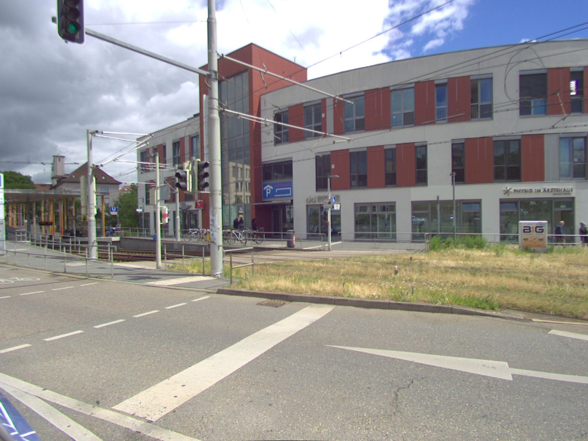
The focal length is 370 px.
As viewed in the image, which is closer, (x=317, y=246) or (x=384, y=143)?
(x=317, y=246)

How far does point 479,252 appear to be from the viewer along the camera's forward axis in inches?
675

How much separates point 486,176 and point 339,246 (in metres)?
10.4

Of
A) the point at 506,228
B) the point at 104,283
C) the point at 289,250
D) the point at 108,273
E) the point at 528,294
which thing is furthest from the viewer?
the point at 506,228

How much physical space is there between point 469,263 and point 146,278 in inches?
422

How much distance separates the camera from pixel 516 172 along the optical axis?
23.5 meters

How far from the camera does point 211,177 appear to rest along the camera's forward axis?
10.6 m

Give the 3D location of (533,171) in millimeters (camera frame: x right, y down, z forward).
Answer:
(14991, -2972, 23209)

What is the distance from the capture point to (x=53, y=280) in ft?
35.1

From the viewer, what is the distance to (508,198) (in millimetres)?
23525

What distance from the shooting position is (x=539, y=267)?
11.7 metres

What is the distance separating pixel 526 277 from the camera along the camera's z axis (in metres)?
9.64

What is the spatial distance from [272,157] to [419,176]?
477 inches

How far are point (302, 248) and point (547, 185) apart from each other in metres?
15.7

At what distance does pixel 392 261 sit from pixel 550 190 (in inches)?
610

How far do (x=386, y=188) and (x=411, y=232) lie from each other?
11.1 feet

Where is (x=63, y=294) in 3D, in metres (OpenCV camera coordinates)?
(-5.25, 1.65, 8.30)

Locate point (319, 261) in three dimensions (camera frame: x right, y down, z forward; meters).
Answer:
(1.03, 1.60, 14.79)

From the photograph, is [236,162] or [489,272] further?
[236,162]

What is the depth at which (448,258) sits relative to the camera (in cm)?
1504

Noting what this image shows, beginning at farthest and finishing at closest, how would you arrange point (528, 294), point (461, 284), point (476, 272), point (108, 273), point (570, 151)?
point (570, 151) → point (108, 273) → point (476, 272) → point (461, 284) → point (528, 294)

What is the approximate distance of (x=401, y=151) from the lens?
83.2ft

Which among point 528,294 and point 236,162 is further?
point 236,162
